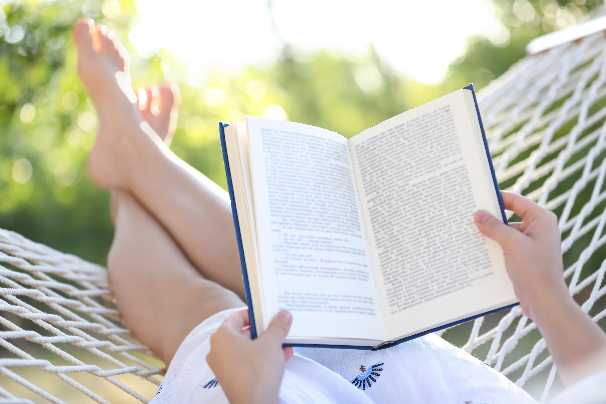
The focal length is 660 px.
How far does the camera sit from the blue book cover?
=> Around 608 millimetres
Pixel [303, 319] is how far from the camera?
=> Around 559 millimetres
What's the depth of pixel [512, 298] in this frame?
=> Around 574 millimetres
